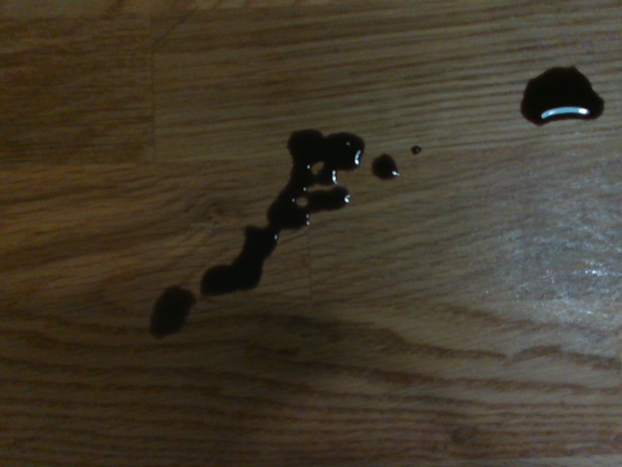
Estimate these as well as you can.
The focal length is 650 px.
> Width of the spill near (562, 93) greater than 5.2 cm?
No
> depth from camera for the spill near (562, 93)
~0.209 m
